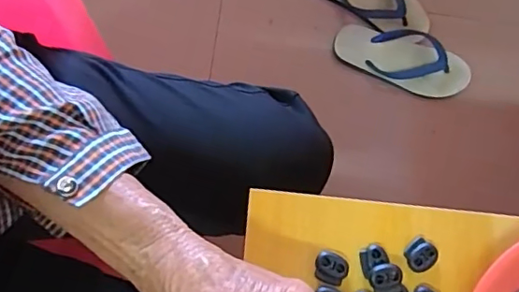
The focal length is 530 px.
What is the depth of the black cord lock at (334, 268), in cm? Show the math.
Edge pixels: (332, 250), (332, 285)
True size ~ 2.3 cm
Size in pixels = 285 - 250 = 35 px
Depth = focal length * true size / size in pixels = 530 * 2.3 / 35 = 34.8 cm
